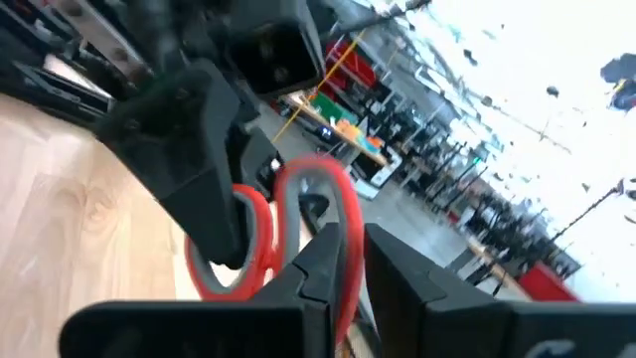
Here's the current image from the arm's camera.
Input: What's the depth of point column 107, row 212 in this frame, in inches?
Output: 14.1 inches
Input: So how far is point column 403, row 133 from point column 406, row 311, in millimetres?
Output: 5113 millimetres
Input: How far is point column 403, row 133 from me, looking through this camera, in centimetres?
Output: 495.8 centimetres
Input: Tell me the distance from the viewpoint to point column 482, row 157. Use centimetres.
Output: 476.6 centimetres
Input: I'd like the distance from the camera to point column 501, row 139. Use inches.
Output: 183.3 inches
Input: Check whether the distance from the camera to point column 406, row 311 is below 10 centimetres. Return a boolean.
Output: True
